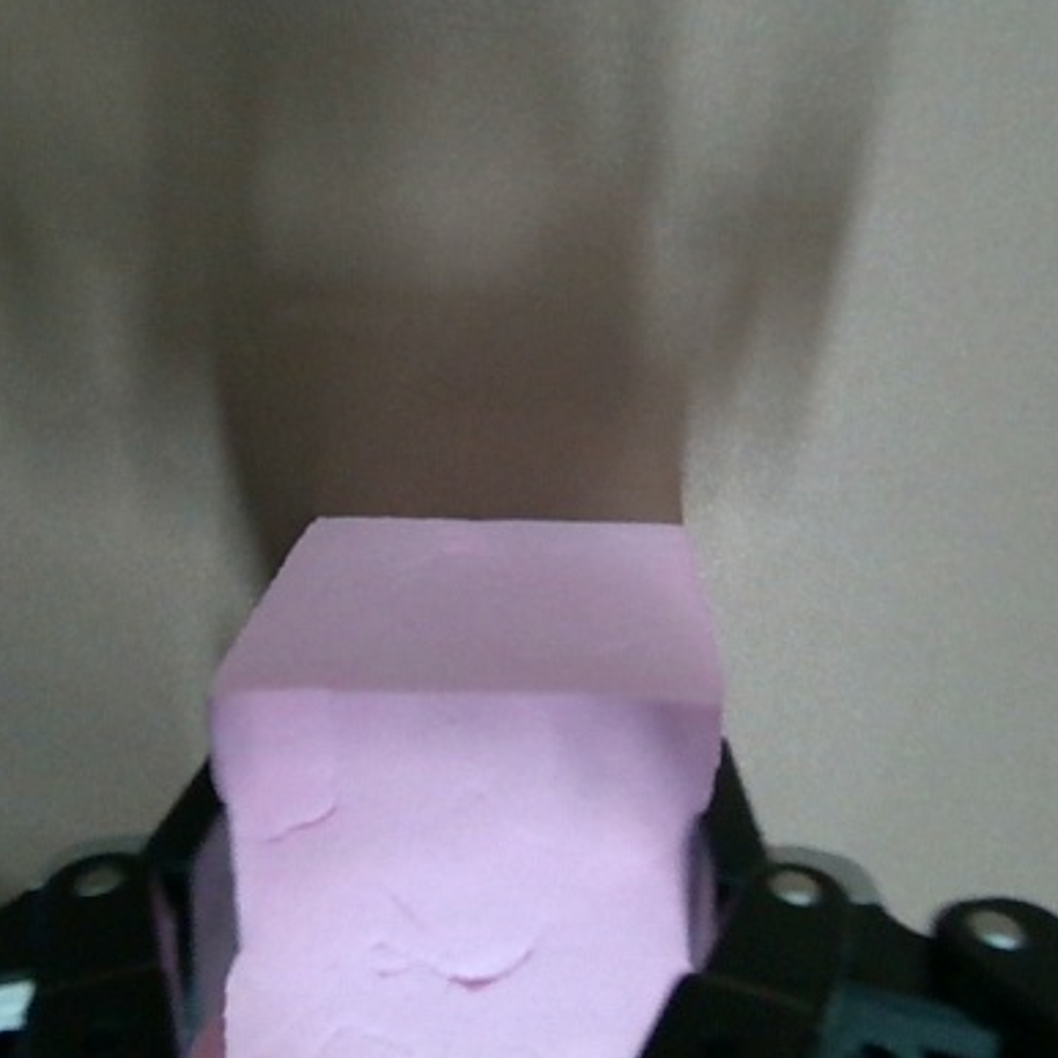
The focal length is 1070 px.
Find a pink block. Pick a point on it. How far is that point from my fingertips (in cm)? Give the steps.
Where the fingertips would meet: pixel (476, 816), depth: about 16.4 cm
Pink block: pixel (470, 711), depth: about 12.6 cm
Ahead = object depth - fingertip depth = 12.6 - 16.4 = -3.8 cm
Right of the fingertips: about 0.2 cm
Down from the fingertips: about -2.7 cm
Distance = sqrt(ahead^2 + right^2 + down^2) = sqrt((-3.8)^2 + 0.2^2 + (-2.7)^2) = 4.7 cm
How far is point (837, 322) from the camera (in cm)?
16.5
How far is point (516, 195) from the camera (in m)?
0.156
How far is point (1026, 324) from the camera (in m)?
0.165
